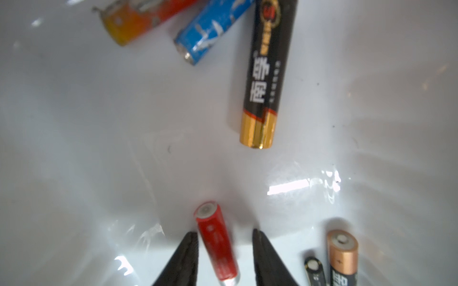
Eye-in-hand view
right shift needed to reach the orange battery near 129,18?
No

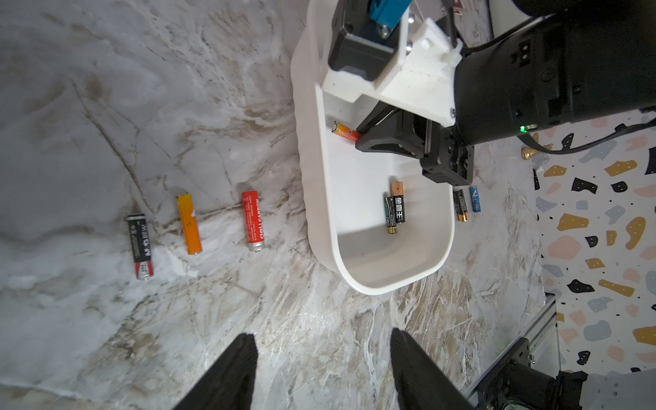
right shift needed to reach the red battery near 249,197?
No

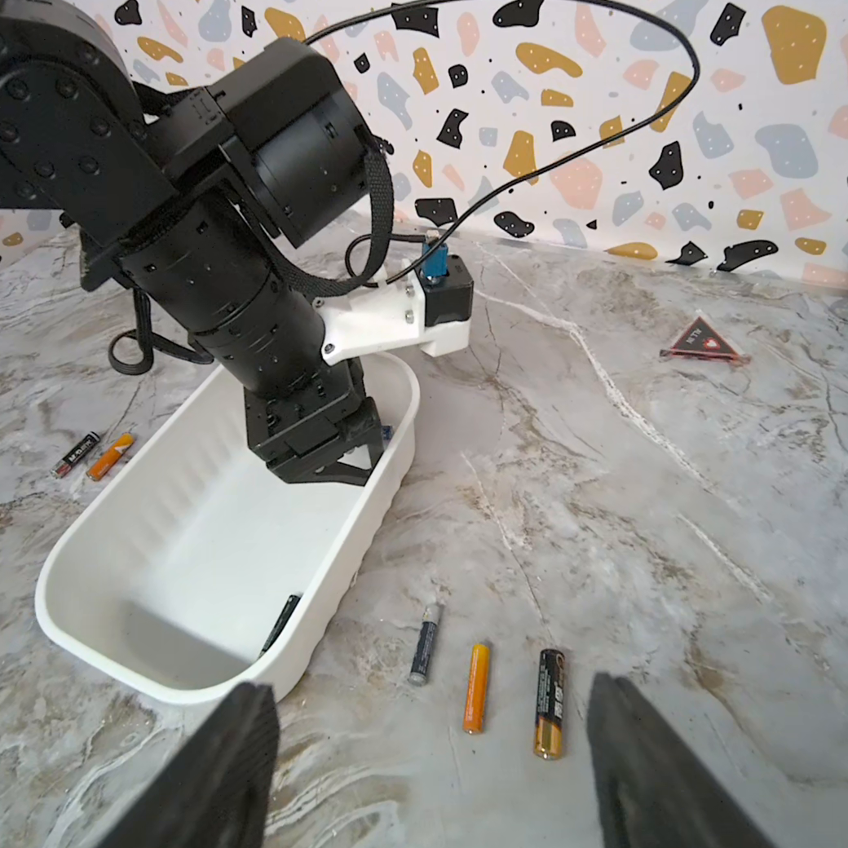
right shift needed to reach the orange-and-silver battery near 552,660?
Yes

